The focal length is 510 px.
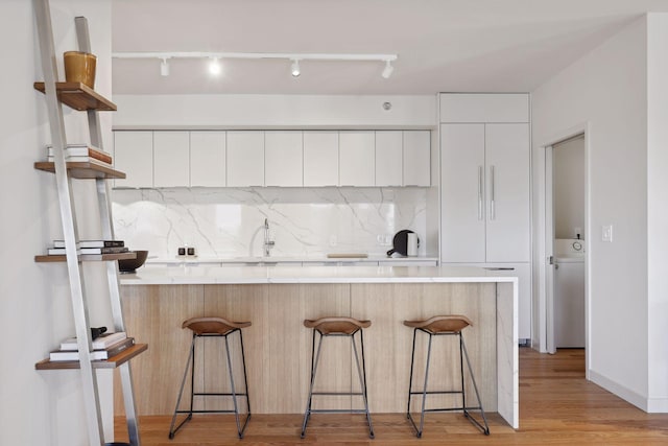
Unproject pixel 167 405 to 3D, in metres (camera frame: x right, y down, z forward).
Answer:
(-1.07, 1.17, 3.26)

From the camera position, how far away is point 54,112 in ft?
6.25

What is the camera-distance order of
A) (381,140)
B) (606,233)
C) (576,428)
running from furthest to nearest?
1. (381,140)
2. (606,233)
3. (576,428)

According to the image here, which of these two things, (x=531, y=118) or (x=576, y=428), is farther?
(x=531, y=118)

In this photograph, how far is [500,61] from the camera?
4078 mm

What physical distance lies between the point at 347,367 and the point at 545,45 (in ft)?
8.90

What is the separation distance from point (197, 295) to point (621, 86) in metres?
3.17

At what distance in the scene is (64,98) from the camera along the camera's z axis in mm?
2104

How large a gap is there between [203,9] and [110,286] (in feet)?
5.76

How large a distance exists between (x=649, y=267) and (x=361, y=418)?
203 centimetres

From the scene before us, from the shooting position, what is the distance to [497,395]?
3.26 m

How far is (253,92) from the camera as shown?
496 centimetres

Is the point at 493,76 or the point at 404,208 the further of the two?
the point at 404,208

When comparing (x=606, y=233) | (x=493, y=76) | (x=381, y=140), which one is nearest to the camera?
(x=606, y=233)

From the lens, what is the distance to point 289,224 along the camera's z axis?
5688 mm

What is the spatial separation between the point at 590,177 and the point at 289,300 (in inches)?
96.2

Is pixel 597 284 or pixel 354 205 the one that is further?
pixel 354 205

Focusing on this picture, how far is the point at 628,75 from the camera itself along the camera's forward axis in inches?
134

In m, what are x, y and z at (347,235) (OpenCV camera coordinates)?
(0.15, 0.14, 5.68)

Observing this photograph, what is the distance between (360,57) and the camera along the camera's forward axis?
3.87 metres

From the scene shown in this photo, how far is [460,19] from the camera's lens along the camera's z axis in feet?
10.7

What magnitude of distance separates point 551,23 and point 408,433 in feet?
8.97

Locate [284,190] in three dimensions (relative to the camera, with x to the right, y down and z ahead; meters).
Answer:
(-0.55, -0.36, 5.66)
